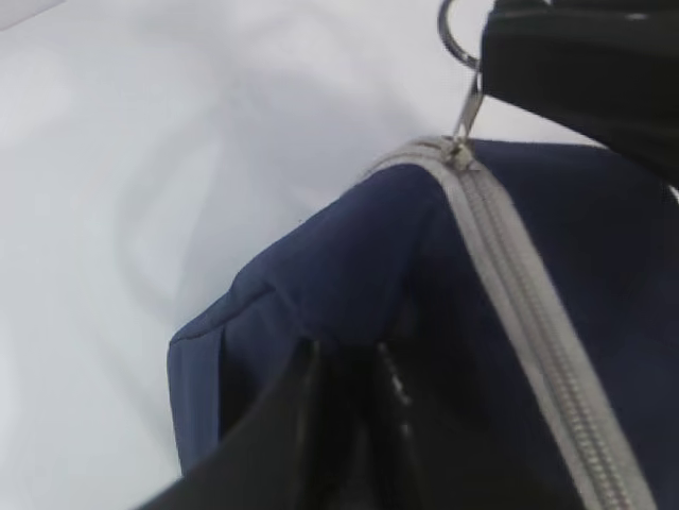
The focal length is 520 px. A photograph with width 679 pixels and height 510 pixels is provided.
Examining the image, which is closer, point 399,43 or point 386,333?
point 386,333

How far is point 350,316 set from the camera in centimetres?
11.2

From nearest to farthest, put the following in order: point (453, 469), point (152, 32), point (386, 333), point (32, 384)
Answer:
point (453, 469) → point (386, 333) → point (32, 384) → point (152, 32)

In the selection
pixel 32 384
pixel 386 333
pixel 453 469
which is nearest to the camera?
pixel 453 469

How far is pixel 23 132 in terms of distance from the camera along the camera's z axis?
331 millimetres

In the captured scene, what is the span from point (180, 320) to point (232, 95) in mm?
157

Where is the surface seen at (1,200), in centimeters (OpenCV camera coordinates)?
(-20.3, -2.2, 31.6)

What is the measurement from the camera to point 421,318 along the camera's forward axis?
118 millimetres

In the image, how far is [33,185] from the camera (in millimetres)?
322

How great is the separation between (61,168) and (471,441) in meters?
0.325

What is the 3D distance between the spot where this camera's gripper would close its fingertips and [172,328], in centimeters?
21.3

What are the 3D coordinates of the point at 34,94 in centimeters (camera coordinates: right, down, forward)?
(-19.7, -9.3, 34.0)

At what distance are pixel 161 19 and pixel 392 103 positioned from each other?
173 millimetres

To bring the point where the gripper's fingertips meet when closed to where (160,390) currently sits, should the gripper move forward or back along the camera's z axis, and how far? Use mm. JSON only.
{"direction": "forward", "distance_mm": 175}

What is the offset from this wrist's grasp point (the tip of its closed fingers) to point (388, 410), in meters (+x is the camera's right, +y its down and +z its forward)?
(0.006, -0.003, -0.033)

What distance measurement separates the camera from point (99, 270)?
12.28 inches

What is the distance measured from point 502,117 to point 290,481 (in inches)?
14.63

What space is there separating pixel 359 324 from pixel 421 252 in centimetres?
2.3

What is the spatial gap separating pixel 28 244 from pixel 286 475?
30.2 cm

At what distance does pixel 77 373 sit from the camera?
29.4cm

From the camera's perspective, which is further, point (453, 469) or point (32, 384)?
point (32, 384)

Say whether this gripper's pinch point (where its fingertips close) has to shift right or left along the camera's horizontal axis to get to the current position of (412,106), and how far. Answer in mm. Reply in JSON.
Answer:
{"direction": "right", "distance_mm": 50}

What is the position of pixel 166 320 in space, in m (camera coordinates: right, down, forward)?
(-0.102, 0.049, 0.308)

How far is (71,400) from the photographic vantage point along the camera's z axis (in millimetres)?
289

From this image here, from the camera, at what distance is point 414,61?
391mm

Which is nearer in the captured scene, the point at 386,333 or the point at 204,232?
the point at 386,333

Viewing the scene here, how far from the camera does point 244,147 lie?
0.350m
